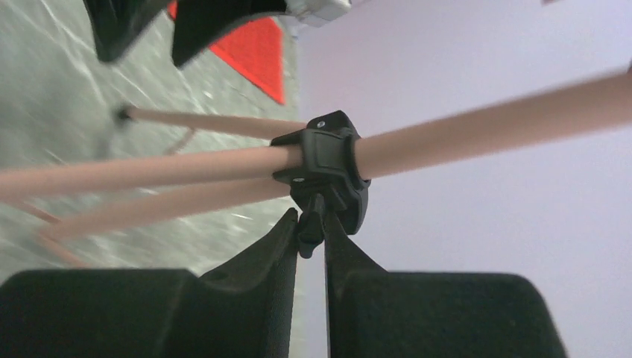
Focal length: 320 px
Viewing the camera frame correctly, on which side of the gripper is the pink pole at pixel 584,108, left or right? Right.
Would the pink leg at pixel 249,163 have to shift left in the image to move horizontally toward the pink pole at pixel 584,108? No.
